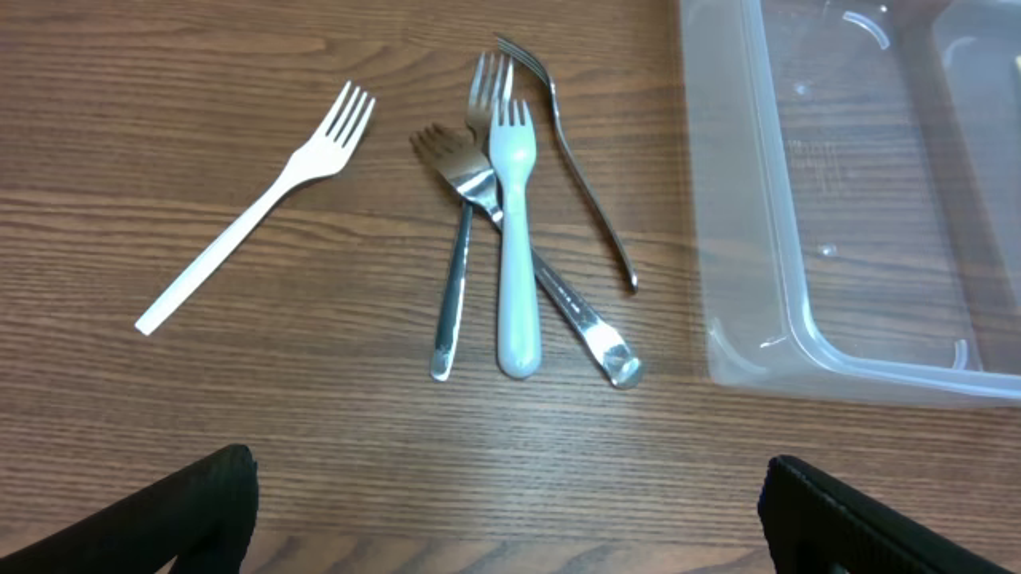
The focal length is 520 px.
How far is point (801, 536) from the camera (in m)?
0.083
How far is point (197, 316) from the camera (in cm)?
25.8
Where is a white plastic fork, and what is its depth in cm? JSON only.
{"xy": [512, 133], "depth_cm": 28.6}
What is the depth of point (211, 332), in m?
0.256
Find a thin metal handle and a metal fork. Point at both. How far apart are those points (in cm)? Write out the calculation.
Thin metal handle: pixel (449, 326), depth ≈ 26.8 cm
Metal fork: pixel (508, 47), depth ≈ 33.3 cm
Difference across the image ≈ 17.8 cm
Depth difference = 33.3 − 26.8 = 6.5 cm
Straight-line distance = √(difference across the image² + depth difference²) = √(17.8² + 6.5²) = 18.9 cm
